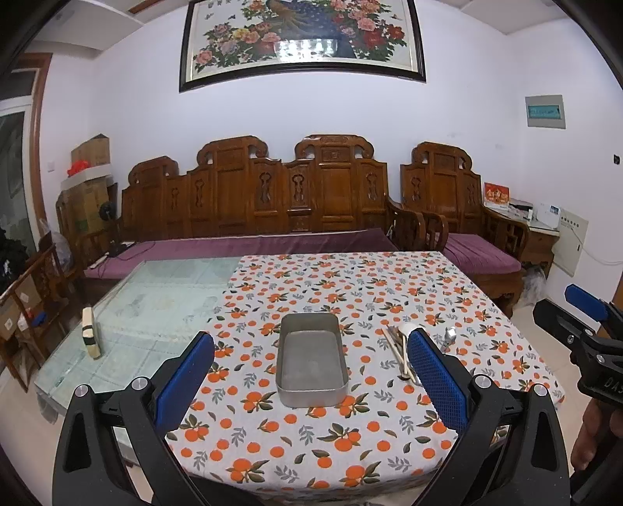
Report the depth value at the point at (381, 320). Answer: 57.1 cm
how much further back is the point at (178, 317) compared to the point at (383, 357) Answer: 13.3 cm
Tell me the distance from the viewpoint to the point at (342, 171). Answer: 148.4 cm
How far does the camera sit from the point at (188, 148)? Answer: 144.7 cm
